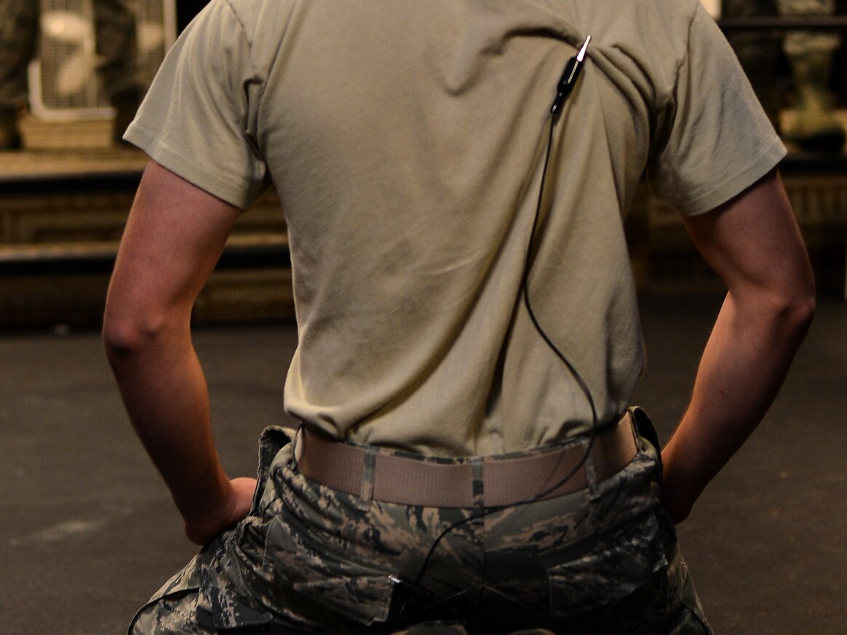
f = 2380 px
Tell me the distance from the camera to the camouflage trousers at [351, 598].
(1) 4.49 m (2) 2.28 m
2
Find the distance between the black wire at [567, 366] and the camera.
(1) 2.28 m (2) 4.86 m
1
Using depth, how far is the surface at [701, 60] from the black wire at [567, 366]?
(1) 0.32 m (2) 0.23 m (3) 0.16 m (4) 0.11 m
1
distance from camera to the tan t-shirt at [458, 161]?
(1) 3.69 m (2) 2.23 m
2
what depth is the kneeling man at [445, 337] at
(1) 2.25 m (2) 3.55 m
1
